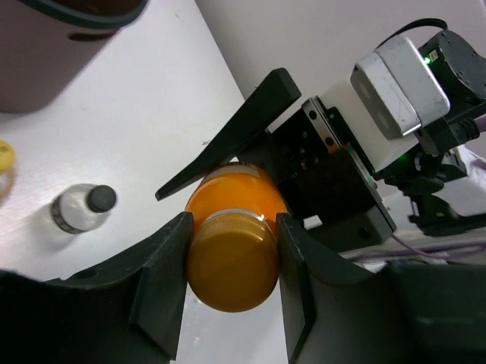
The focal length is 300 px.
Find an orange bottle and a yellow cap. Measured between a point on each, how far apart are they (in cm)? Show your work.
Orange bottle: pixel (235, 205), depth ≈ 14.7 cm
Yellow cap: pixel (233, 254), depth ≈ 11.8 cm
Offset across the image ≈ 1.8 cm
Depth offset = 14.7 - 11.8 = 2.9 cm
Distance = √(offset across the image² + depth offset²) = √(1.8² + 2.9²) = 3.4 cm
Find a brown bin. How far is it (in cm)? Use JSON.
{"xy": [51, 38], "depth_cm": 27.6}
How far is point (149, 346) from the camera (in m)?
0.083
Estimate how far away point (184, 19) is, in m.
0.744
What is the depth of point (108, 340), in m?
0.063
